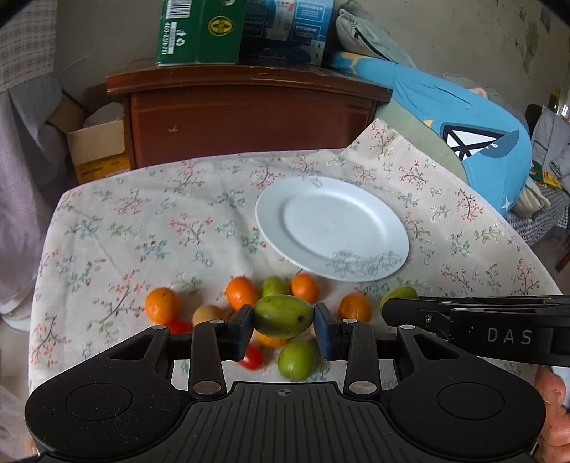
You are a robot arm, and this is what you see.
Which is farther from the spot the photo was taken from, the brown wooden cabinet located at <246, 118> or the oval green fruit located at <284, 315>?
the brown wooden cabinet
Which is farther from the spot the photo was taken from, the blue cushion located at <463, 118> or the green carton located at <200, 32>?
the blue cushion
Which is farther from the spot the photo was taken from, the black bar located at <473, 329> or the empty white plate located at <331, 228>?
the empty white plate
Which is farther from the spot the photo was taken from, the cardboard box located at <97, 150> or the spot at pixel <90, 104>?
the spot at pixel <90, 104>
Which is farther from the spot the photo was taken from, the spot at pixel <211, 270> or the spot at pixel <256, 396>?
the spot at pixel <211, 270>
